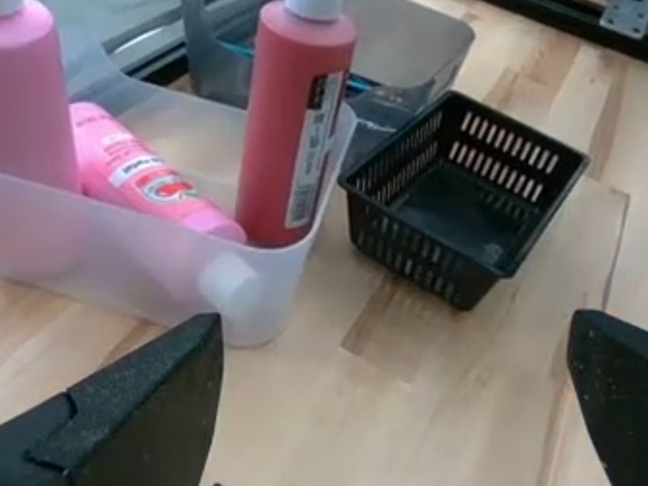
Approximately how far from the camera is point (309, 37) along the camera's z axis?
286mm

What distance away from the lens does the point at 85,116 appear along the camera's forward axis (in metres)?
0.36

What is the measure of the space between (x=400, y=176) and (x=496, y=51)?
0.953ft

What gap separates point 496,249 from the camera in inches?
16.01

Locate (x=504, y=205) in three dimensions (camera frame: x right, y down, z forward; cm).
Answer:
(12.8, -2.7, 44.0)

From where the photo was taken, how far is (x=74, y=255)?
0.994ft

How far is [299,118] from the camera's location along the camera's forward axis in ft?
1.01

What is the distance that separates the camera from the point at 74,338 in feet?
1.02

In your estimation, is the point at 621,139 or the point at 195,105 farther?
the point at 621,139

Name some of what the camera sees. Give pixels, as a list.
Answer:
- clear bin [107, 242]

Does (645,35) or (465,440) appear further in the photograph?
(645,35)

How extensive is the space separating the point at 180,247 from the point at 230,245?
2.4cm

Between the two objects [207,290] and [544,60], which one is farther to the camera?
[544,60]

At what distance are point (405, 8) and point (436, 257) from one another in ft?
0.80

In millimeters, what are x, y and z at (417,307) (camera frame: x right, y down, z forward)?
(54, 37, 362)

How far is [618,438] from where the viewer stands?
0.296 ft

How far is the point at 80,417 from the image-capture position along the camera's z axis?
0.07 m

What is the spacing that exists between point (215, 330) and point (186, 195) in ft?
0.75
